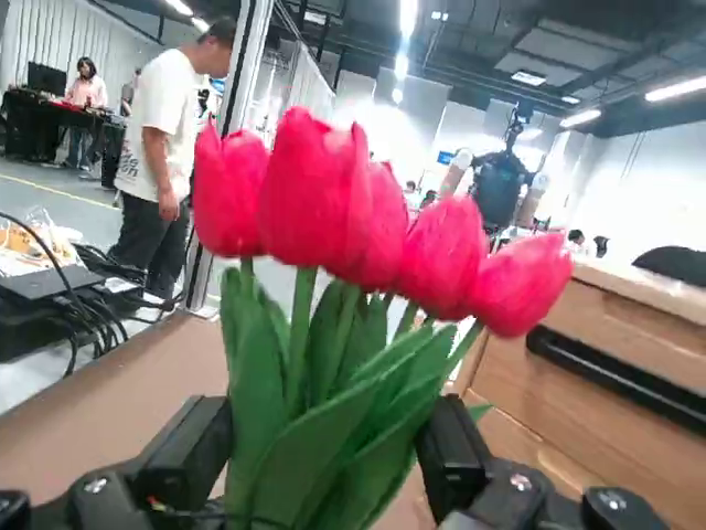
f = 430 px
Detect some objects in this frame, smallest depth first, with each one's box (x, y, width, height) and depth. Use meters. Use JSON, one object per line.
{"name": "wooden drawer cabinet", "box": [472, 337, 234, 193], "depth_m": 0.351}
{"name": "black flat box", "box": [0, 295, 68, 67], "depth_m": 0.565}
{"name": "black table", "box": [2, 88, 123, 100], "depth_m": 5.507}
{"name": "black computer monitor", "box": [28, 62, 39, 35], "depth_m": 5.604}

